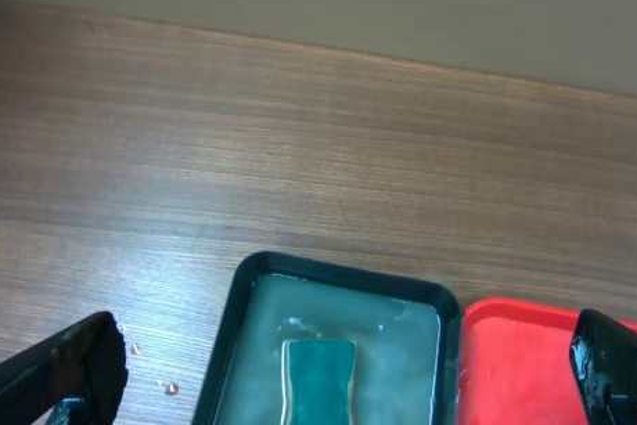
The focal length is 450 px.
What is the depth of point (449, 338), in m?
0.371
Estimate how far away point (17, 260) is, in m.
0.410
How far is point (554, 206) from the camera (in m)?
0.453
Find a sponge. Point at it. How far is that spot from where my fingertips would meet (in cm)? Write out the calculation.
Where the fingertips would meet: at (343, 335), depth ≈ 9.5 cm
Sponge: at (324, 377), depth ≈ 34.3 cm
Ahead = object depth - fingertip depth = 34.3 - 9.5 = 24.8 cm
Right of the fingertips ≈ -1.7 cm
Down from the fingertips ≈ 12.0 cm
Total distance = √(ahead² + right² + down²) = √(24.8² + (-1.7)² + 12.0²) = 27.6 cm
